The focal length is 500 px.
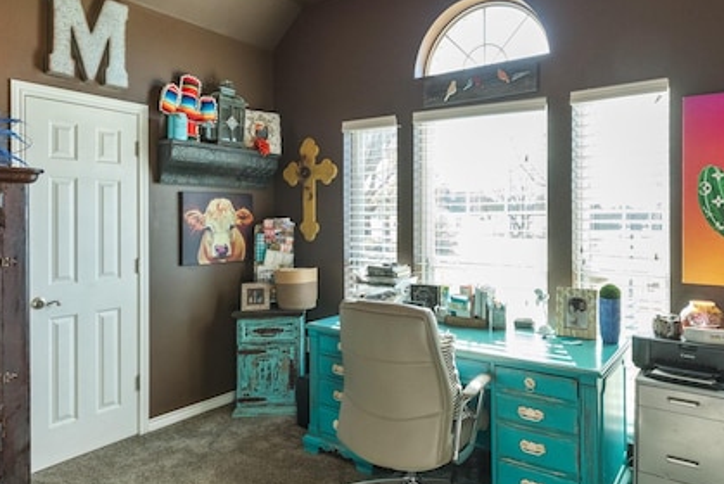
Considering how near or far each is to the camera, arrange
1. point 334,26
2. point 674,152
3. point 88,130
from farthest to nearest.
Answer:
point 334,26, point 88,130, point 674,152

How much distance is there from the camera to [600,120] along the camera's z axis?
8.72 feet

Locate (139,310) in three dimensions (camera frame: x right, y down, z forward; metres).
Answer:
(-1.46, 0.44, 3.44)

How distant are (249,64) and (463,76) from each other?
1817mm

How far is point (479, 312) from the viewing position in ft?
9.51

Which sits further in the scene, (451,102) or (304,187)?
(304,187)

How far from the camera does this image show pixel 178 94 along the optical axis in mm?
3467

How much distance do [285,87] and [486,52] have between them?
172 cm

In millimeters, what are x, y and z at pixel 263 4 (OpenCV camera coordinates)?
(-738, -1812, 3752)

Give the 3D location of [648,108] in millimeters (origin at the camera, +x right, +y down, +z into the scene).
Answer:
(1507, -705, 2491)

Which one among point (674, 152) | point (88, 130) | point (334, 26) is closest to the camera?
point (674, 152)

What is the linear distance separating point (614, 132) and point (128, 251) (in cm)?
305

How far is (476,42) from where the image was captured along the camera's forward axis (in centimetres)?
317

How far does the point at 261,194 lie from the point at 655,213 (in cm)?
283

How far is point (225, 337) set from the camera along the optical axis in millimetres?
3952

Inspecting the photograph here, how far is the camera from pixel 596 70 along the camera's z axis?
2612mm

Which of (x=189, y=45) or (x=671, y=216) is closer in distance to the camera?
(x=671, y=216)

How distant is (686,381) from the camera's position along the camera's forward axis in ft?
6.79

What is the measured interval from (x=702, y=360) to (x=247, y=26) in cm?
364

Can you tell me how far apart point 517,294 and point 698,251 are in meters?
1.01

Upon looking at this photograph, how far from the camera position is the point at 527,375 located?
7.44ft

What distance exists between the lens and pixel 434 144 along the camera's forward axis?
3.33 metres

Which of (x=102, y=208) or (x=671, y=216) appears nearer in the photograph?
(x=671, y=216)
